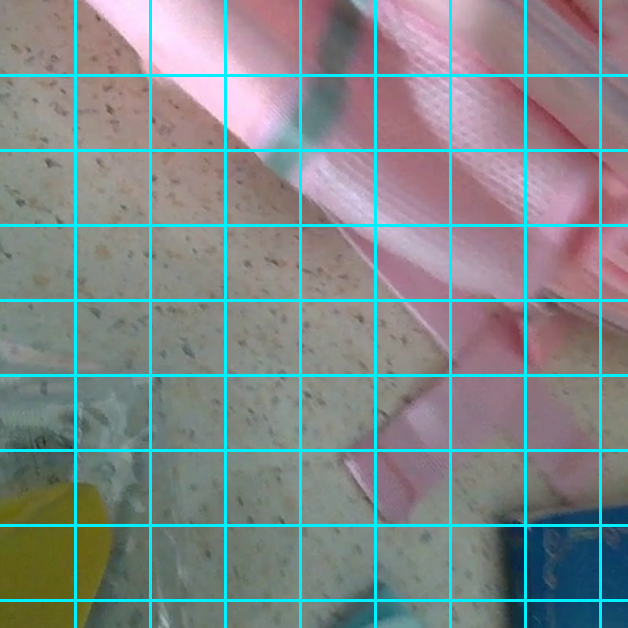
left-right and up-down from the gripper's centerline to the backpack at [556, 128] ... right 1.5 inches, up 1.6 inches
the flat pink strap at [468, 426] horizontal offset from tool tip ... right 0.8 inches
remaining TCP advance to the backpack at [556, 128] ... 3.9 inches
